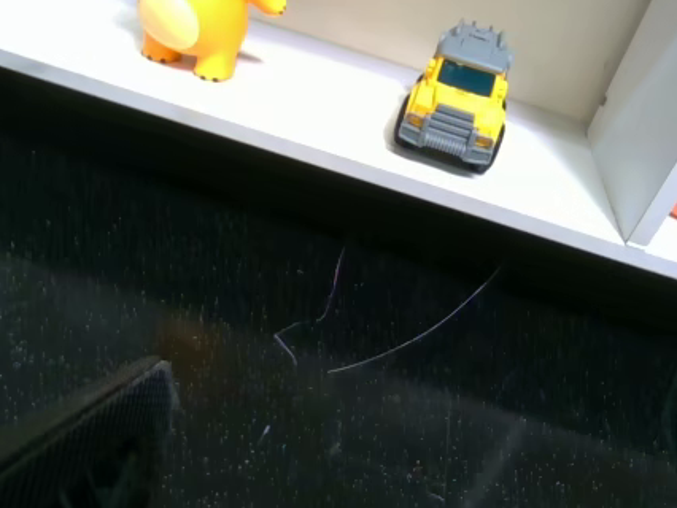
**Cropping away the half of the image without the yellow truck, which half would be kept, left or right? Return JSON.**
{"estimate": "right"}

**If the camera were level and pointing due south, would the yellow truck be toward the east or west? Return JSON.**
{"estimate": "west"}

